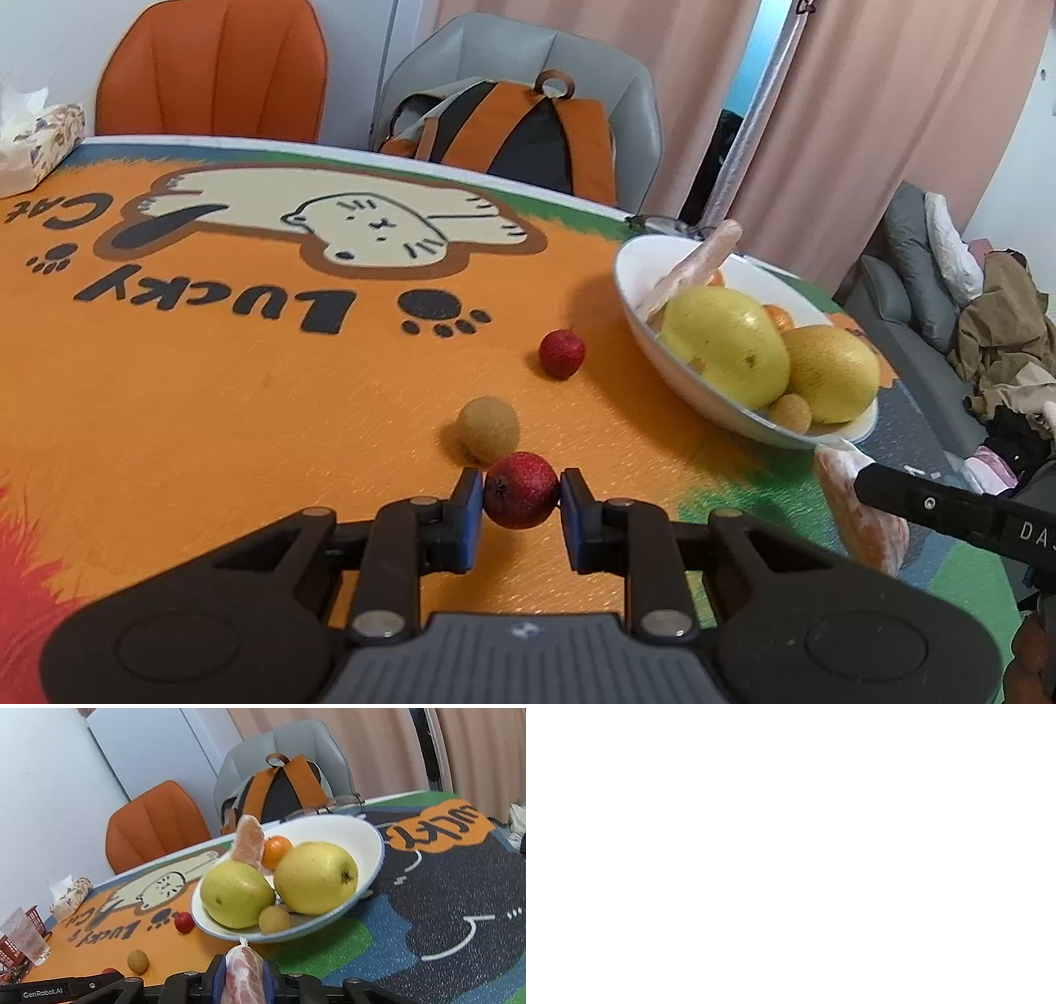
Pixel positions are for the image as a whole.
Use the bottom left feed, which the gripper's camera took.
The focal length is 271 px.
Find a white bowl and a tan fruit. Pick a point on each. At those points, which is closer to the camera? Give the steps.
White bowl: pixel (352, 831), depth ≈ 27.3 cm
Tan fruit: pixel (274, 919), depth ≈ 21.4 cm
Comparison: 21.4 < 27.3
Closer to the camera: tan fruit
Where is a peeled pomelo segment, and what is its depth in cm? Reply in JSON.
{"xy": [249, 992], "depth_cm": 11.4}
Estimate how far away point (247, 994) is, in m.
0.11
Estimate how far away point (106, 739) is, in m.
1.02
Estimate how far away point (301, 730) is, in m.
0.69
